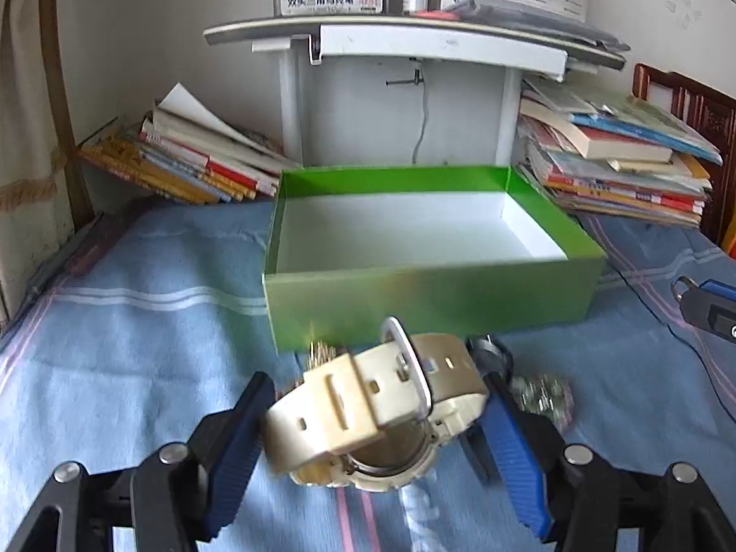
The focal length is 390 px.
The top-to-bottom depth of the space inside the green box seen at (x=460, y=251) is 6.9 centimeters.
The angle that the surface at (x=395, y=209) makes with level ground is 49°.
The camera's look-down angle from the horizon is 36°.
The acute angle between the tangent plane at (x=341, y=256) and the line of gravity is 86°.
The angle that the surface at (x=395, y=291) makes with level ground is 89°.
